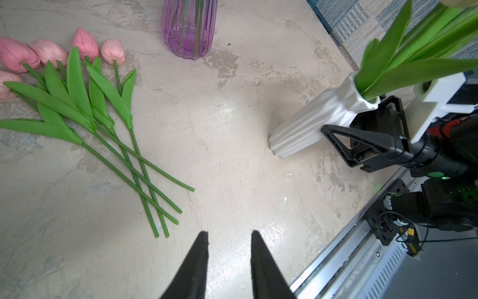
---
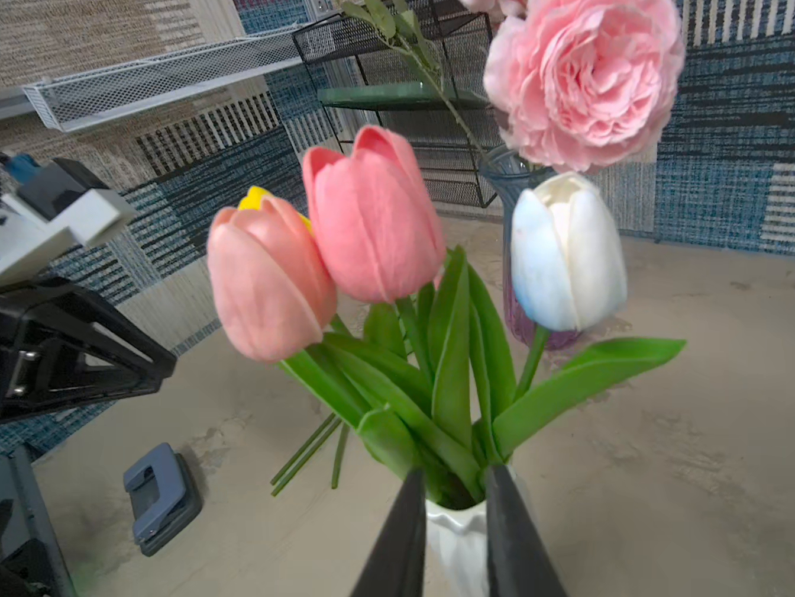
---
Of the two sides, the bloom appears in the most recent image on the right.
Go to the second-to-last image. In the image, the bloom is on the left.
